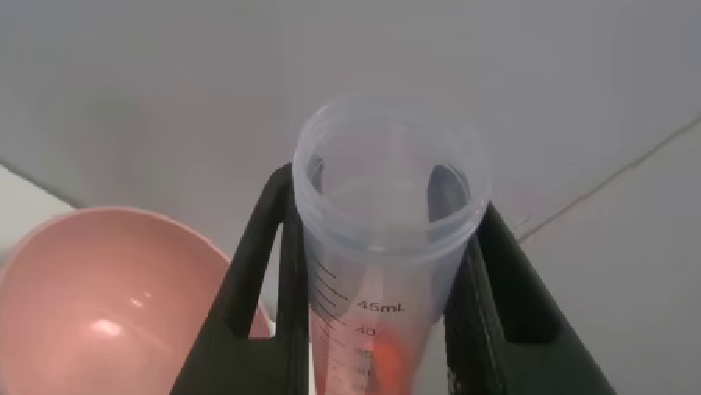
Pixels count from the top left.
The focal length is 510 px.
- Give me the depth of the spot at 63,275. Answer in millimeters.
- Roughly 254 mm.
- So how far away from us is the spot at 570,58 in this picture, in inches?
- Roughly 11.2 in.
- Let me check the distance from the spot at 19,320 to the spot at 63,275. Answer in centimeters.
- Roughly 3.6 cm.
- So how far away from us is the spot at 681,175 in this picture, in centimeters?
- Roughly 33.0 cm.
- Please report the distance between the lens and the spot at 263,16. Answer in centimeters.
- Roughly 26.6 cm.
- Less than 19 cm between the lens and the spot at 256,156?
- No.
